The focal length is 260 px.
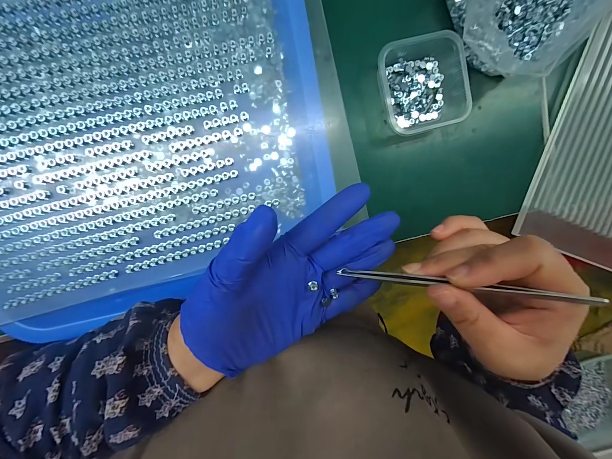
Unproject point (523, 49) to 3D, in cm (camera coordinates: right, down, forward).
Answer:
(21.2, -17.5, 25.6)

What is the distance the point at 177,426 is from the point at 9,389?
0.112m

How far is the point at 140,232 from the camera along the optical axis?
21.4 cm

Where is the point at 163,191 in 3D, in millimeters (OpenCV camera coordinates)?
(-115, -31, 212)

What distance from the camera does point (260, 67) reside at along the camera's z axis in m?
0.233

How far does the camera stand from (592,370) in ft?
4.178

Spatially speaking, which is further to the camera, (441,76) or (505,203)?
(505,203)

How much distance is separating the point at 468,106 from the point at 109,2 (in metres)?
0.304

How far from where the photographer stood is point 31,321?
222mm

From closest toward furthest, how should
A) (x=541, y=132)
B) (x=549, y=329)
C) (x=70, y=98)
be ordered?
(x=549, y=329)
(x=70, y=98)
(x=541, y=132)

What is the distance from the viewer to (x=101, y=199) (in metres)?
0.208

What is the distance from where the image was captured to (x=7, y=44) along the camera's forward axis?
186 millimetres

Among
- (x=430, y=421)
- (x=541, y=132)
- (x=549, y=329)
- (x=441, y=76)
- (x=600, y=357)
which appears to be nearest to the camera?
(x=549, y=329)

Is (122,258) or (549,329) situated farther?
(122,258)

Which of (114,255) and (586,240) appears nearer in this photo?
(114,255)

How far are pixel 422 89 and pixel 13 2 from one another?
32.9 centimetres

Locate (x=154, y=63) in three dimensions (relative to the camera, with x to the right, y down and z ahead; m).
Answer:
(-0.116, -0.127, 0.201)

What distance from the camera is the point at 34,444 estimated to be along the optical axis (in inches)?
6.45

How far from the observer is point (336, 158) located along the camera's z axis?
0.231 metres

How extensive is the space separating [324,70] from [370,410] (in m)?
0.258

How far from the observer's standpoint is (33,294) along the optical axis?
209mm

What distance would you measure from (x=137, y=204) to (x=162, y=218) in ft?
0.071

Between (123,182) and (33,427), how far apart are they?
0.549ft
